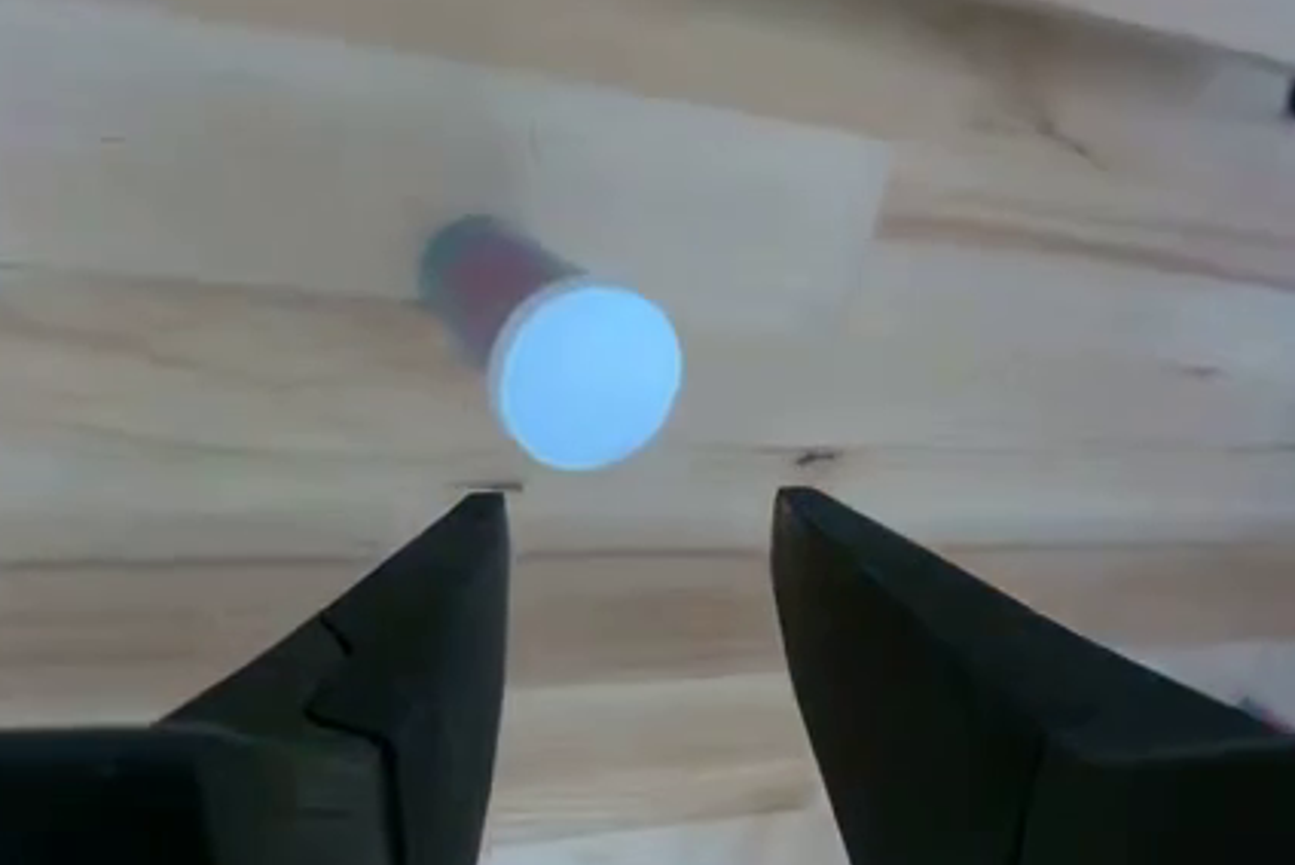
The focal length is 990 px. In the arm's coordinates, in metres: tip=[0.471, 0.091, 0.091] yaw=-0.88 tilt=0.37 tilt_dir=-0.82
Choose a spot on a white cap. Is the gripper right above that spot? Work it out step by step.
White cap: at (584, 371)
Spot straight below the gripper: (551, 444)
Error right in the image ≈ 0.005 m
Error up in the image ≈ 0.010 m
Image right, in the arm's axes = (cos(yaw), sin(yaw)) = (cos(-0.88), sin(-0.88)) = (0.637, -0.771)
Image up, in the arm's axes = (-sin(yaw), cos(yaw)) = (0.771, 0.637)
Move = error right × image right + error up × image up = 0.005 × (0.637, -0.771) + 0.010 × (0.771, 0.637) = (0.011, 0.003) m
Target = tip + move = (0.471, 0.091) + (0.011, 0.003) = (0.482, 0.094) m
Distance to move = √(0.011² + 0.003²) = 0.011 m
Lined up (within 0.02 m)? 0.011 < 0.02, so yes
